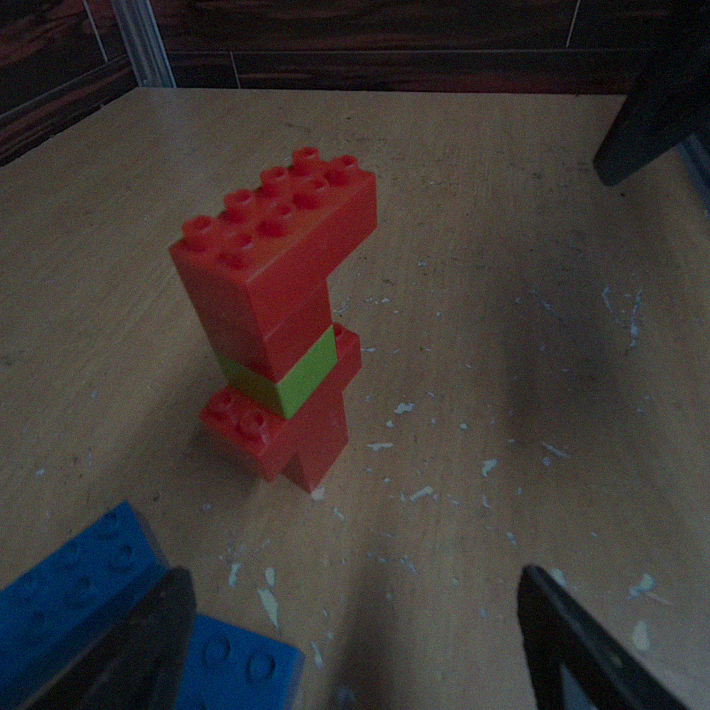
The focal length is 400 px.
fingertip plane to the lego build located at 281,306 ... 4.7 cm.
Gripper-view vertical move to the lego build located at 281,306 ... Up.
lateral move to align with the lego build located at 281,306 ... Left by 1.8 cm.
